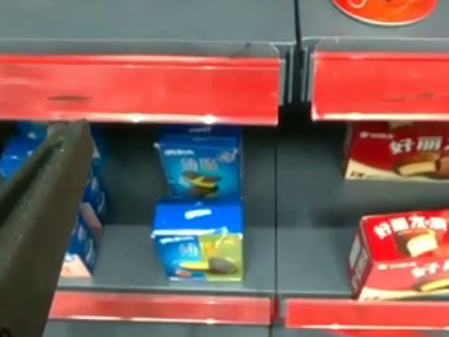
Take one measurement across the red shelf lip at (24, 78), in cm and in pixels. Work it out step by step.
Physical span: about 3.8 cm
Edge pixels: (24, 118), (25, 56)
Span in pixels = sqrt((25 - 24)^2 + (118 - 56)^2) = 62 px
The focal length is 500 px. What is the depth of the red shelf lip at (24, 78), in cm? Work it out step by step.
Depth = focal length * physical span / span in pixels = 500 * 3.8 / 62 = 30.6 cm
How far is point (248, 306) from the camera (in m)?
0.630
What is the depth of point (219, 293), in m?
0.627
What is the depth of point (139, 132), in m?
0.759
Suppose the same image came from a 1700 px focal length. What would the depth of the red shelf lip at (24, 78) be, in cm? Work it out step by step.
Depth = focal length * physical span / span in pixels = 1700 * 3.8 / 62 = 104.2 cm
